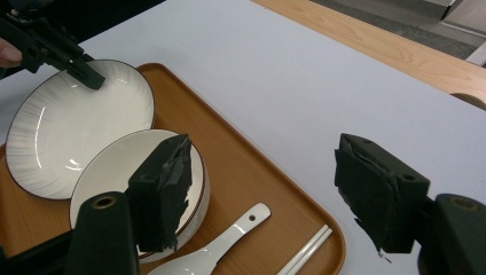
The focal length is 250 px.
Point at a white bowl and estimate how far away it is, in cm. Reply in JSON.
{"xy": [71, 118], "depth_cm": 32.6}
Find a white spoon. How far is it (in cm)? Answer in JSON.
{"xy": [196, 264], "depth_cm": 21.2}
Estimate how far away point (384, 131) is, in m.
0.283
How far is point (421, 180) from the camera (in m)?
0.066
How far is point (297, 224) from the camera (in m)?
0.233
